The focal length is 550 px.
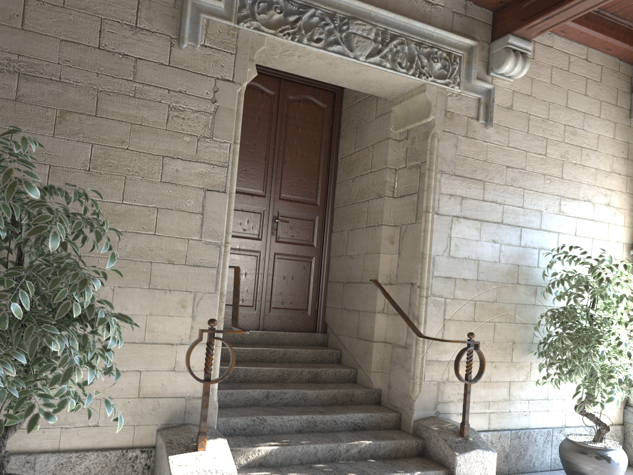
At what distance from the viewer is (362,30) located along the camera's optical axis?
10.7 feet

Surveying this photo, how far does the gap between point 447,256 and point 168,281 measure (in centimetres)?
179

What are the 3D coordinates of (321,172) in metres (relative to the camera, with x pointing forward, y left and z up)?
(4.52, -0.04, 0.74)

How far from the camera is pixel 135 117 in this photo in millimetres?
2742

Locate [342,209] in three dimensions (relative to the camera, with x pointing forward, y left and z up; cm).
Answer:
(439, -21, 43)

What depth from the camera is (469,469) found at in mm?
3112

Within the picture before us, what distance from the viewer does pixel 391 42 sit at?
3362 millimetres

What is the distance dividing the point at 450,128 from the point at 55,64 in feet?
7.68

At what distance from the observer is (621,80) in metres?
4.33

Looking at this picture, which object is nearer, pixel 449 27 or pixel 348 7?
pixel 348 7

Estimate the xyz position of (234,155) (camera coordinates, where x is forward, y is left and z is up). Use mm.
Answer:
(2970, 444, 583)

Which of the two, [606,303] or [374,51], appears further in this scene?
[606,303]

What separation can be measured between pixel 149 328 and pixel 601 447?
9.33 feet

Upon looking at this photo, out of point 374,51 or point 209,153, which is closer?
point 209,153

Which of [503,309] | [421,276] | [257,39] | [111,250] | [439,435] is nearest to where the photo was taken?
[111,250]

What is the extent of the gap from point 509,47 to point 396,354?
85.0 inches

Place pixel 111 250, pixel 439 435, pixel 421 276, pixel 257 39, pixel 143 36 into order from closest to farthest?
pixel 111 250
pixel 143 36
pixel 257 39
pixel 439 435
pixel 421 276

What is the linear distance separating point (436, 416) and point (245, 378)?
50.1 inches

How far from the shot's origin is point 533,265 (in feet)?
12.8

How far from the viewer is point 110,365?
2.07 metres

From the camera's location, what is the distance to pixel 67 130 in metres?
2.61

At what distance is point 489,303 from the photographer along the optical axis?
3.73 metres

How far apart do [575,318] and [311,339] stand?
6.41 ft
